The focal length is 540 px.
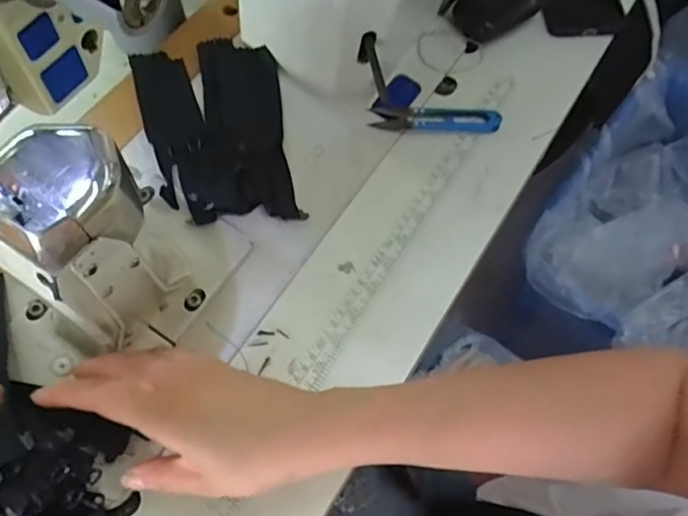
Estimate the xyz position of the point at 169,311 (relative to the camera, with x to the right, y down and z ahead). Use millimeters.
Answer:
(-128, 39, 402)

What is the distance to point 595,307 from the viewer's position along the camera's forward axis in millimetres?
634

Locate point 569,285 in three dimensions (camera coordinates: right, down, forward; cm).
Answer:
(25.4, 3.1, 61.4)

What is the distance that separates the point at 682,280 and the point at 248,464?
413 millimetres

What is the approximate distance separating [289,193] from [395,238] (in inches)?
3.81

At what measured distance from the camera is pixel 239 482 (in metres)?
0.300

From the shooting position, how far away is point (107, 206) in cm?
25.8

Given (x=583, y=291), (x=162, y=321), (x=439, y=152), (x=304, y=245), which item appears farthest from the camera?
(x=583, y=291)

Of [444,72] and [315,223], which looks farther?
[444,72]

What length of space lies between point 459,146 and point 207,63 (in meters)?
0.240

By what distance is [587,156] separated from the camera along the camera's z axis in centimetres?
76.5

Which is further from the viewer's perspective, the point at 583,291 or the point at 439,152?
the point at 583,291

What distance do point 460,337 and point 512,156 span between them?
8.32 inches

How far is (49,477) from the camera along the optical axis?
0.312 meters

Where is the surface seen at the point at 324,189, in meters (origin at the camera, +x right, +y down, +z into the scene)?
(-0.017, -0.059, 0.468)

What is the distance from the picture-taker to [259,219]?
443mm

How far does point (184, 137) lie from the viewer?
457 millimetres

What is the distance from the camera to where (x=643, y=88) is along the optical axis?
0.863 metres

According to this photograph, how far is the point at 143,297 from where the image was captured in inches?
14.18

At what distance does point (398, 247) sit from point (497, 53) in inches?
9.48

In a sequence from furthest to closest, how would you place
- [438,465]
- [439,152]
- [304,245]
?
[439,152] > [304,245] > [438,465]

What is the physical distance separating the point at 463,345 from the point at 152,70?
414 mm
